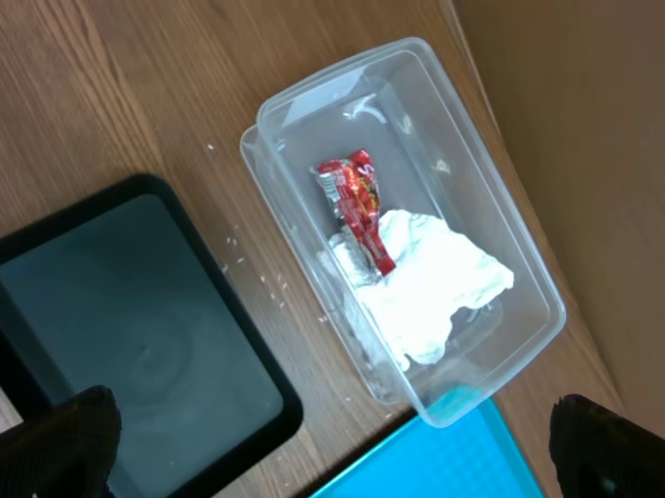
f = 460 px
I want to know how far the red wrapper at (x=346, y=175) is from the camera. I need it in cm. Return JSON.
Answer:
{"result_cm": 47.1}
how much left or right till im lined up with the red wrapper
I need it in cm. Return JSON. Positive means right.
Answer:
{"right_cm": 0.8}
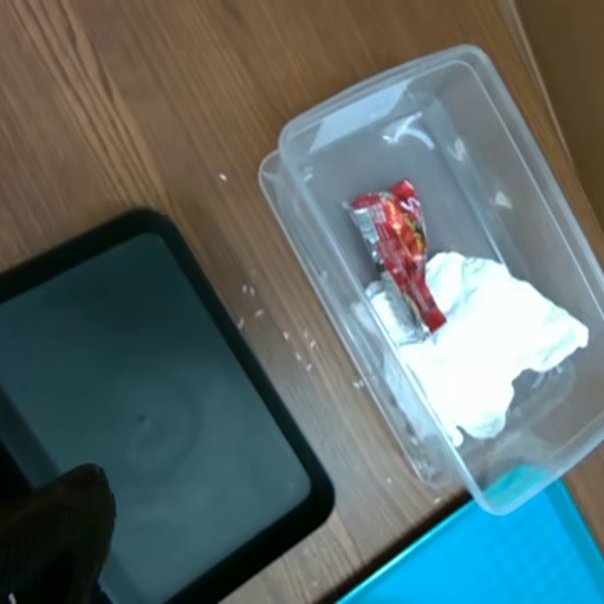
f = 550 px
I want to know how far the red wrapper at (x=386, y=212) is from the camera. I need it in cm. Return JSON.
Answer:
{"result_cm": 46.4}
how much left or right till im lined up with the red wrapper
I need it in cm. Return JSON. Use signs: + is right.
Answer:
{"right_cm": 0.8}
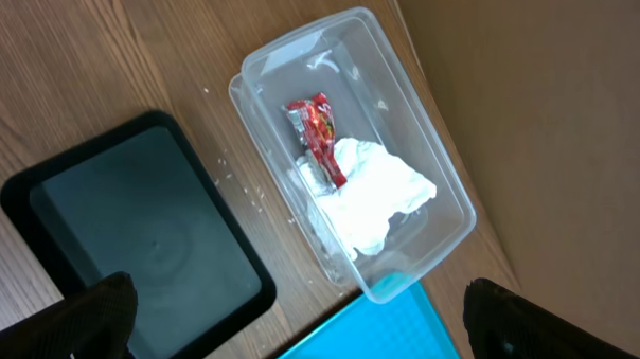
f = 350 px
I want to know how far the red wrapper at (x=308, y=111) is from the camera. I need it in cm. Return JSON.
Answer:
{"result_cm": 46.5}
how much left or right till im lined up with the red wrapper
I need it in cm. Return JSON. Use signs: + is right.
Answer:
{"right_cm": 0.8}
